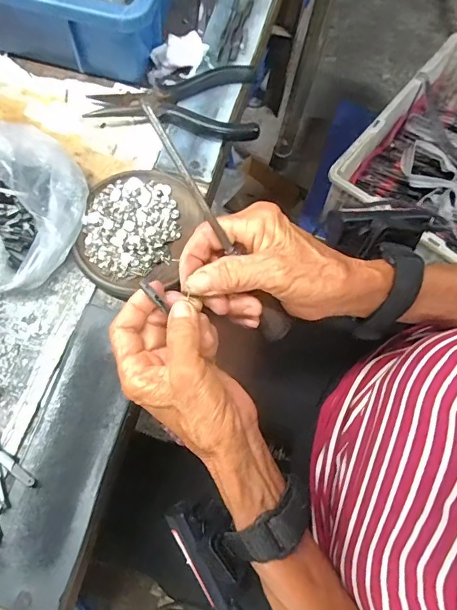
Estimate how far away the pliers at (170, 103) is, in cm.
38.5
